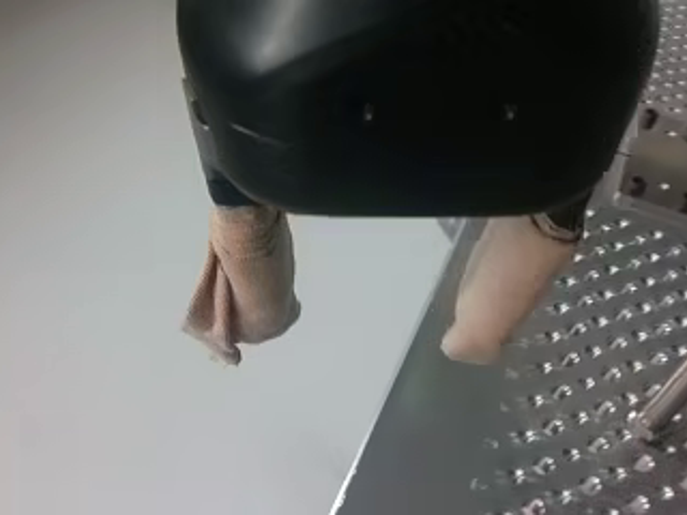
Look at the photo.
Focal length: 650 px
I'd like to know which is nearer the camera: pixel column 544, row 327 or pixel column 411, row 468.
Pixel column 411, row 468.
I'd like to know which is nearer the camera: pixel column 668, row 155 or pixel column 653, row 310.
Pixel column 653, row 310.
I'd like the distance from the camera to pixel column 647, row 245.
About 37.6 cm.
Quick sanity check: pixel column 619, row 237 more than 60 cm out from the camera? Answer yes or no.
No.
